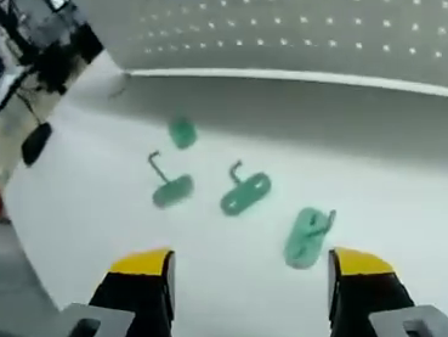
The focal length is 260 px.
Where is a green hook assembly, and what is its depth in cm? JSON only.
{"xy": [248, 192], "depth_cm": 20.1}
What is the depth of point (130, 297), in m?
0.061
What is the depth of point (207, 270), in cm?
18.1
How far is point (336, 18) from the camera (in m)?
0.203
